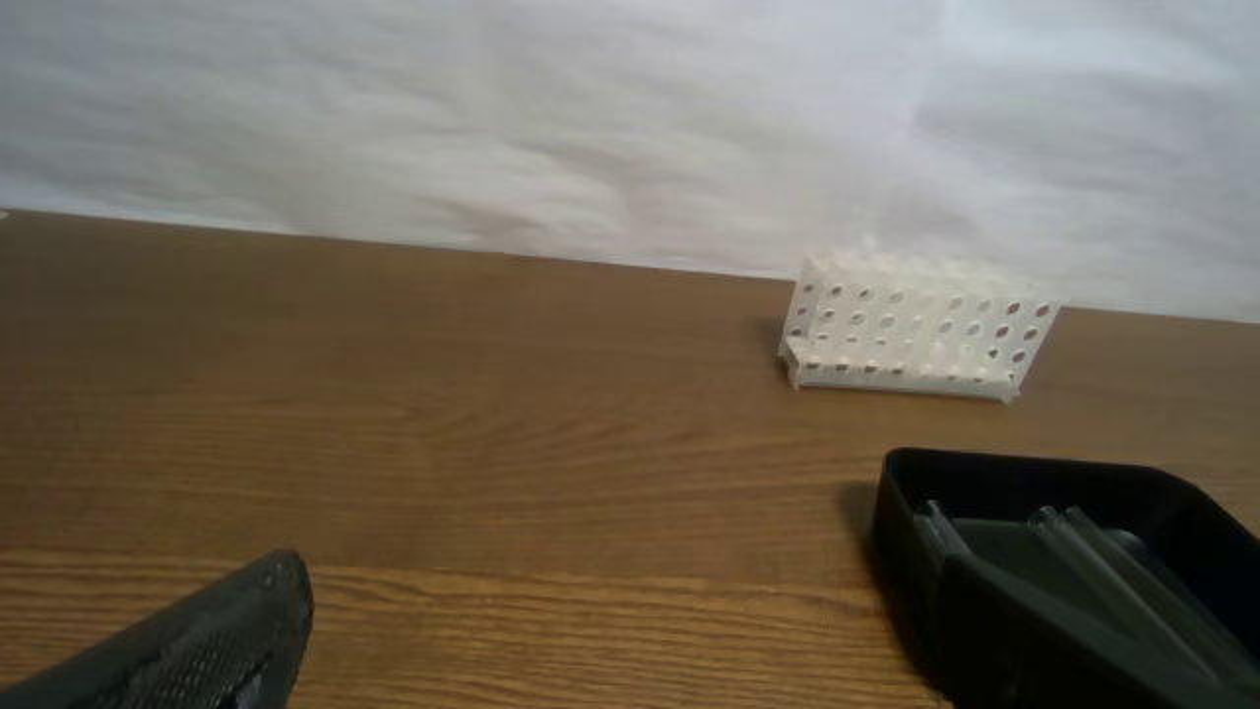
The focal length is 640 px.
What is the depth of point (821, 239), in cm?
62.6
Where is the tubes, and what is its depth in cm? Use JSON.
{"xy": [1073, 562], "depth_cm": 34.6}
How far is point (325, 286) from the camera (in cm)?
52.5
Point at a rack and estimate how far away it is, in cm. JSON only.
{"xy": [916, 329], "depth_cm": 46.0}
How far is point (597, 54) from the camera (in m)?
0.537
